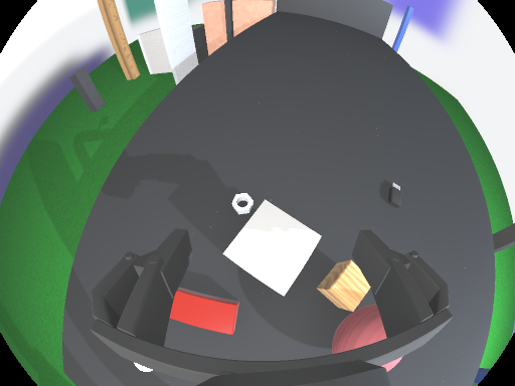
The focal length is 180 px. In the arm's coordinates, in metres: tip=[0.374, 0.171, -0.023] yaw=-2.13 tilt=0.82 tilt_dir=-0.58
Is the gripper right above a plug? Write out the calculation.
Plug: pixel (394, 196)
Where the gripper would land if lowered vertically: (272, 252)
Gap right in the image ≈ 0.171 m
Gap up in the image ≈ 0.067 m
Image right, in the arm's axes = (cos(yaw), sin(yaw)) = (cos(-2.13), sin(-2.13)) = (-0.531, -0.848)
Image up, in the arm's axes = (-sin(yaw), cos(yaw)) = (0.848, -0.531)
Move = gap right × image right + gap up × image up = 0.171 × (-0.531, -0.848) + 0.067 × (0.848, -0.531) = (-0.034, -0.181) m
Goal = tip + move = (0.374, 0.171) + (-0.034, -0.181) = (0.340, -0.010) m
Distance to move = √((-0.034)² + (-0.181)²) = 0.184 m
Lined up (within 0.02 m)? 0.184 ≥ 0.02, so no
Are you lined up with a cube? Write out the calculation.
Cube: pixel (273, 247)
Where the gripper would land if lowered vertically: (272, 252)
Gap right in the image ≈ 0.001 m
Gap up in the image ≈ 0.004 m
Image right, in the arm's axes = (cos(yaw), sin(yaw)) = (cos(-2.13), sin(-2.13)) = (-0.531, -0.848)
Image up, in the arm's axes = (-sin(yaw), cos(yaw)) = (0.848, -0.531)
Move = gap right × image right + gap up × image up = 0.001 × (-0.531, -0.848) + 0.004 × (0.848, -0.531) = (0.003, -0.003) m
Goal = tip + move = (0.374, 0.171) + (0.003, -0.003) = (0.377, 0.168) m
Distance to move = √(0.003² + (-0.003)²) = 0.004 m
Lined up (within 0.02 m)? 0.004 < 0.02, so yes
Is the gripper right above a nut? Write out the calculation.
Nut: pixel (241, 198)
Where the gripper would land if lowered vertically: (272, 252)
Gap right in the image ≈ -0.027 m
Gap up in the image ≈ 0.063 m
Image right, in the arm's axes = (cos(yaw), sin(yaw)) = (cos(-2.13), sin(-2.13)) = (-0.531, -0.848)
Image up, in the arm's axes = (-sin(yaw), cos(yaw)) = (0.848, -0.531)
Move = gap right × image right + gap up × image up = -0.027 × (-0.531, -0.848) + 0.063 × (0.848, -0.531) = (0.068, -0.011) m
Goal = tip + move = (0.374, 0.171) + (0.068, -0.011) = (0.442, 0.160) m
Distance to move = √(0.068² + (-0.011)²) = 0.069 m
Lined up (within 0.02 m)? 0.069 ≥ 0.02, so no
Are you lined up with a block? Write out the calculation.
Block: pixel (345, 285)
Where the gripper would land if lowered vertically: (272, 252)
Gap right in the image ≈ 0.066 m
Gap up in the image ≈ -0.030 m
Image right, in the arm's axes = (cos(yaw), sin(yaw)) = (cos(-2.13), sin(-2.13)) = (-0.531, -0.848)
Image up, in the arm's axes = (-sin(yaw), cos(yaw)) = (0.848, -0.531)
Move = gap right × image right + gap up × image up = 0.066 × (-0.531, -0.848) + (-0.030) × (0.848, -0.531) = (-0.060, -0.040) m
Goal = tip + move = (0.374, 0.171) + (-0.060, -0.040) = (0.314, 0.131) m
Distance to move = √((-0.060)² + (-0.040)²) = 0.072 m
Lined up (within 0.02 m)? 0.072 ≥ 0.02, so no
